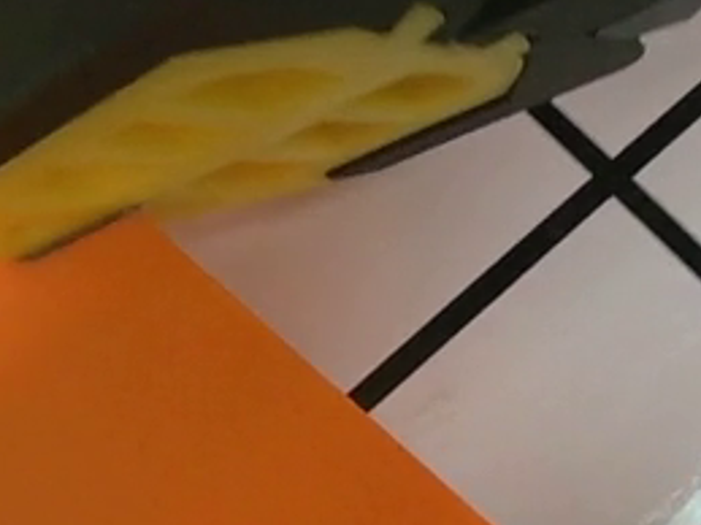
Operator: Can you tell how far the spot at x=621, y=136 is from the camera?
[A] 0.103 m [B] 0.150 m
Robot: [B] 0.150 m
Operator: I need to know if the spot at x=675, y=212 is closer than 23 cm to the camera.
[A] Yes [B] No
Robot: [A] Yes
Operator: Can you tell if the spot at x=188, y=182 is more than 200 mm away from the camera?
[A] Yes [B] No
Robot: [B] No
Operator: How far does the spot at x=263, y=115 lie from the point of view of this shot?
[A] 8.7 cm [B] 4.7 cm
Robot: [A] 8.7 cm
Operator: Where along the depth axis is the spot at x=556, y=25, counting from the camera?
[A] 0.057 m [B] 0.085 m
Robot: [B] 0.085 m
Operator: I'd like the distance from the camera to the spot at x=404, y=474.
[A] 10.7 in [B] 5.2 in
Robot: [B] 5.2 in
